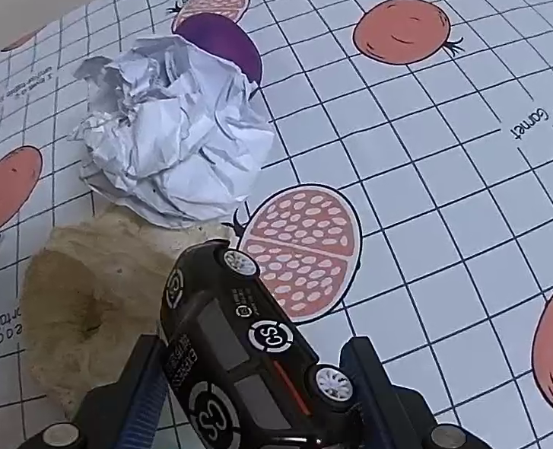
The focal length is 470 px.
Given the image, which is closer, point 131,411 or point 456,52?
point 131,411

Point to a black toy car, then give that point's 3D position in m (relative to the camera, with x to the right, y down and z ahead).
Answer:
(252, 373), at (-0.005, 0.032, 0.097)

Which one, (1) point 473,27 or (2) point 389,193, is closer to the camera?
(2) point 389,193

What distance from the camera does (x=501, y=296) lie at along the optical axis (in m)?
0.191

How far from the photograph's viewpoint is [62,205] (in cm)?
27.0

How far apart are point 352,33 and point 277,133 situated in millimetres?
94

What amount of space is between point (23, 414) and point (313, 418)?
0.632 feet

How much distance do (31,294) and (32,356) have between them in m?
0.032

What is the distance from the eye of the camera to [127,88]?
18.7 centimetres

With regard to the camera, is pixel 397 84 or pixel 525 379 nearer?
pixel 525 379

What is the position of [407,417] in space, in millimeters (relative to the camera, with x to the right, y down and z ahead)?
(25, 36, 81)

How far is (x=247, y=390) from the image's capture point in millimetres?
94

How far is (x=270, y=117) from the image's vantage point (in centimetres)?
26.7

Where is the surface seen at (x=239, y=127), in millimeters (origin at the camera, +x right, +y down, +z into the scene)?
(-17, -46, 219)

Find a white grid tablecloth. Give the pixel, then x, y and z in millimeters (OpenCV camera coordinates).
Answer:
(507, 221), at (112, -2, 207)

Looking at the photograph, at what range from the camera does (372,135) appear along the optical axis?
0.808ft

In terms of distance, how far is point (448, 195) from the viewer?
8.66 inches

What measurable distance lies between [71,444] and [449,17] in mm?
315

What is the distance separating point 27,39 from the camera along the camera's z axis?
1.262ft
